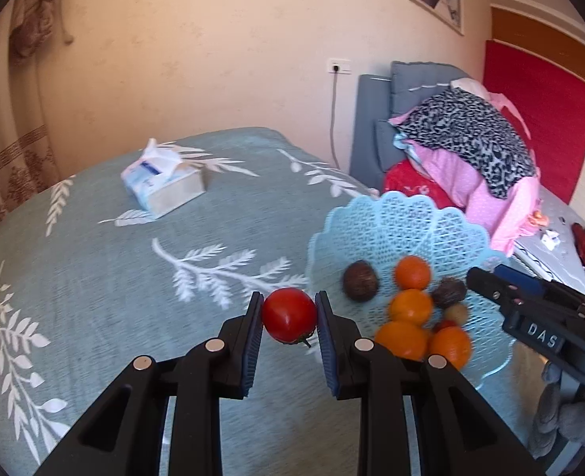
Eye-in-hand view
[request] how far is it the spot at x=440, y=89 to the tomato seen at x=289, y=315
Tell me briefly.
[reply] Best guess: 193.8 cm.
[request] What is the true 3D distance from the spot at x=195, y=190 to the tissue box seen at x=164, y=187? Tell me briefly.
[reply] Approximately 5.4 cm.
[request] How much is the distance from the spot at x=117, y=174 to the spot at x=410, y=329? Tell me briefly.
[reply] 52.0 cm
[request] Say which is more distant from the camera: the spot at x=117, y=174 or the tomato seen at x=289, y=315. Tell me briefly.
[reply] That's the spot at x=117, y=174.
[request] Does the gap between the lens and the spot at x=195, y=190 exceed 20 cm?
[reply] Yes.
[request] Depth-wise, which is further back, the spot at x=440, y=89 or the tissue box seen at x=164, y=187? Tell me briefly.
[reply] The spot at x=440, y=89.
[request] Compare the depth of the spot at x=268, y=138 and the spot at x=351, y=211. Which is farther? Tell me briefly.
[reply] It's the spot at x=268, y=138.
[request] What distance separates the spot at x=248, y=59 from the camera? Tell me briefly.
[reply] Looks like 91.1 cm.
